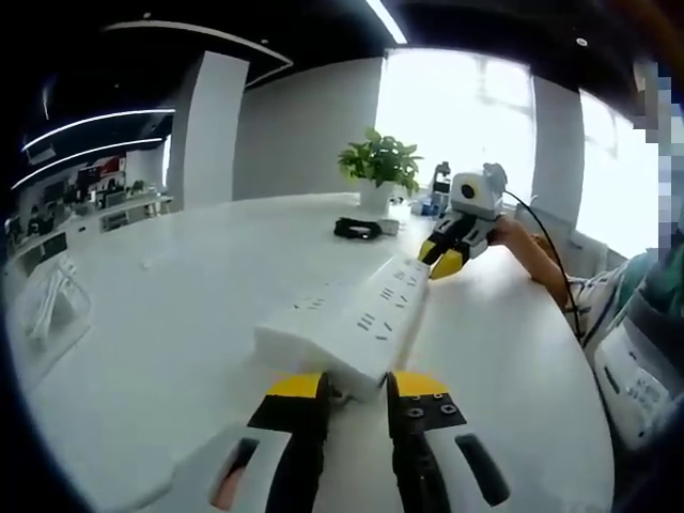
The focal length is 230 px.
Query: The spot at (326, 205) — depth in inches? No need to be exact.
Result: Somewhere near 34 in.
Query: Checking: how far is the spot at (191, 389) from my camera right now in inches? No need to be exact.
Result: Approximately 4 in.
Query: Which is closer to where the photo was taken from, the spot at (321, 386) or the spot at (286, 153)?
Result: Should be the spot at (321, 386).
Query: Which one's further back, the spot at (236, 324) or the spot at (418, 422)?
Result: My answer is the spot at (236, 324).
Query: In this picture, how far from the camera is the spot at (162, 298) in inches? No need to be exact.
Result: Estimated at 7 in.
